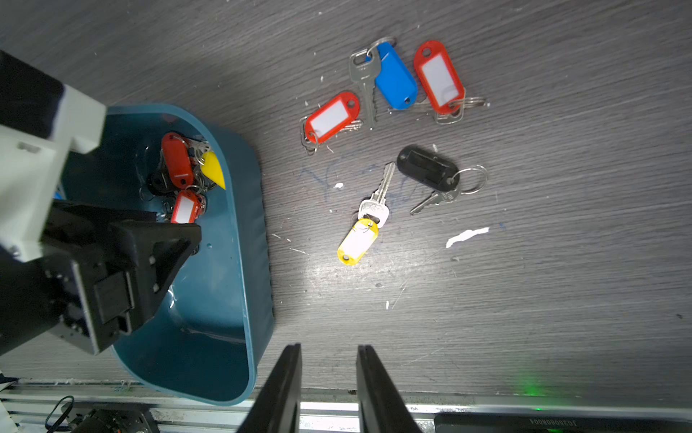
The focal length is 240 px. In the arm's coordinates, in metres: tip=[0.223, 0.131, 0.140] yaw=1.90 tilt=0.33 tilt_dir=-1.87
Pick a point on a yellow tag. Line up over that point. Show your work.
Yellow tag: pixel (361, 236)
Going straight down, the gripper lands at: (376, 240)
Error right in the picture ≈ -0.014 m
Error up in the picture ≈ 0.002 m
Picture right, in the arm's axes = (cos(yaw), sin(yaw)) = (cos(1.90), sin(1.90)) = (-0.323, 0.946)
Picture up, in the arm's axes = (-sin(yaw), cos(yaw)) = (-0.946, -0.323)
Move = error right * picture right + error up * picture up = -0.014 * (-0.323, 0.946) + 0.002 * (-0.946, -0.323) = (0.003, -0.014) m
New position = tip + move = (0.223, 0.131) + (0.003, -0.014) = (0.226, 0.117) m
Length of the move = sqrt(0.003^2 + (-0.014)^2) = 0.014 m
Lined up before moving (within 0.02 m)? 0.014 < 0.02, so yes
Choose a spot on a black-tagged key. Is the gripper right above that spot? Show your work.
Black-tagged key: pixel (429, 169)
Going straight down, the gripper lands at: (376, 240)
Error right in the picture ≈ 0.037 m
Error up in the picture ≈ 0.059 m
Picture right, in the arm's axes = (cos(yaw), sin(yaw)) = (cos(1.90), sin(1.90)) = (-0.323, 0.946)
Picture up, in the arm's axes = (-sin(yaw), cos(yaw)) = (-0.946, -0.323)
Move = error right * picture right + error up * picture up = 0.037 * (-0.323, 0.946) + 0.059 * (-0.946, -0.323) = (-0.068, 0.016) m
New position = tip + move = (0.223, 0.131) + (-0.068, 0.016) = (0.155, 0.147) m
Length of the move = sqrt((-0.068)^2 + 0.016^2) = 0.070 m
Lined up (within 0.02 m)? 0.070 >= 0.02, so no
